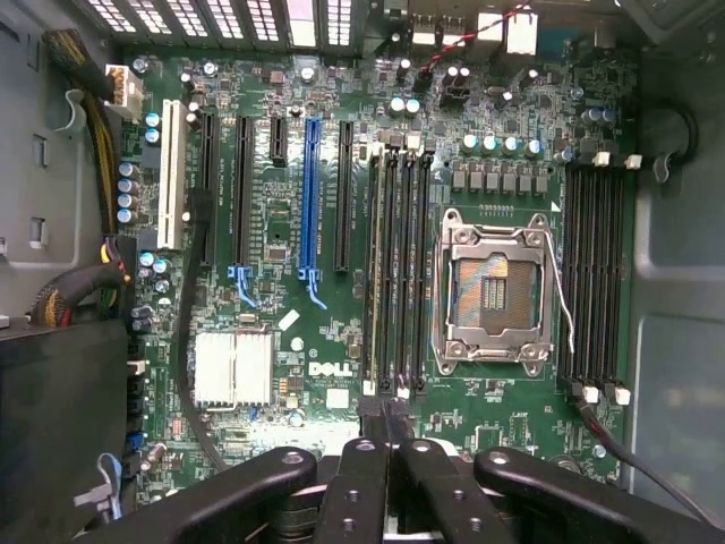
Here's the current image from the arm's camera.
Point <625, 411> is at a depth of 28.6cm.
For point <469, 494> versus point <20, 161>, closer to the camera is point <469, 494>.
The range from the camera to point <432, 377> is 27.9cm.
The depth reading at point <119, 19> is 24.4cm.
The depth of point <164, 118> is 25.5cm.
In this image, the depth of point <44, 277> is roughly 21.5cm.
